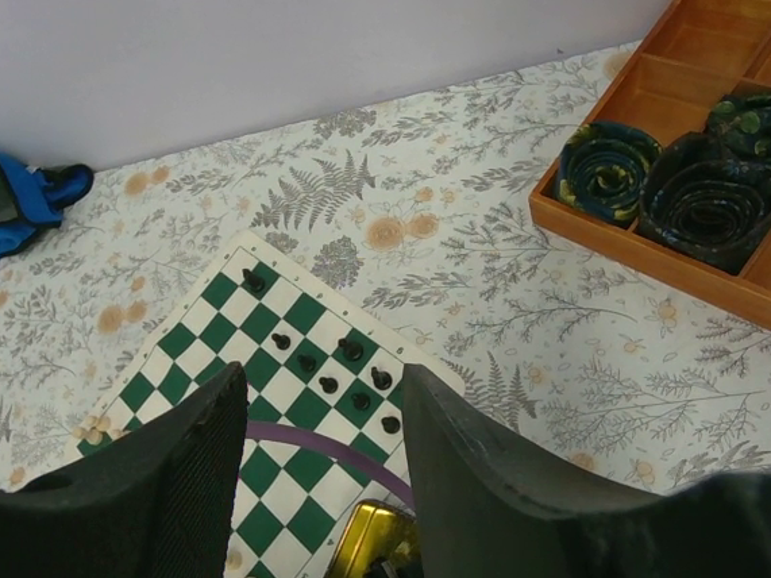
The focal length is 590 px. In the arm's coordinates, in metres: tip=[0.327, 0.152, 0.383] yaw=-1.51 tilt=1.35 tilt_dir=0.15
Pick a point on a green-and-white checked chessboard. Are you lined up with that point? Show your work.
Green-and-white checked chessboard: pixel (300, 492)
Where the gripper would land, going straight down: (515, 523)
Offset right in the image ≈ -0.187 m
Offset up in the image ≈ 0.035 m
Image right, in the arm's axes = (cos(yaw), sin(yaw)) = (cos(-1.51), sin(-1.51)) = (0.061, -0.998)
Image up, in the arm's axes = (-sin(yaw), cos(yaw)) = (0.998, 0.061)
Move = offset right × image right + offset up × image up = -0.187 × (0.061, -0.998) + 0.035 × (0.998, 0.061) = (0.024, 0.189) m
New position = tip + move = (0.327, 0.152) + (0.024, 0.189) = (0.351, 0.341) m
Length of the move = √(0.024² + 0.189²) = 0.191 m
Lined up (within 0.02 m)? 0.191 ≥ 0.02, so no
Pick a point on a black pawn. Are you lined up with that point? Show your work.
Black pawn: pixel (380, 377)
Where the gripper would land, going straight down: (515, 523)
Offset right in the image ≈ -0.105 m
Offset up in the image ≈ 0.135 m
Image right, in the arm's axes = (cos(yaw), sin(yaw)) = (cos(-1.51), sin(-1.51)) = (0.061, -0.998)
Image up, in the arm's axes = (-sin(yaw), cos(yaw)) = (0.998, 0.061)
Move = offset right × image right + offset up × image up = -0.105 × (0.061, -0.998) + 0.135 × (0.998, 0.061) = (0.128, 0.113) m
New position = tip + move = (0.327, 0.152) + (0.128, 0.113) = (0.455, 0.265) m
Length of the move = √(0.128² + 0.113²) = 0.171 m
Lined up (within 0.02 m)? 0.171 ≥ 0.02, so no
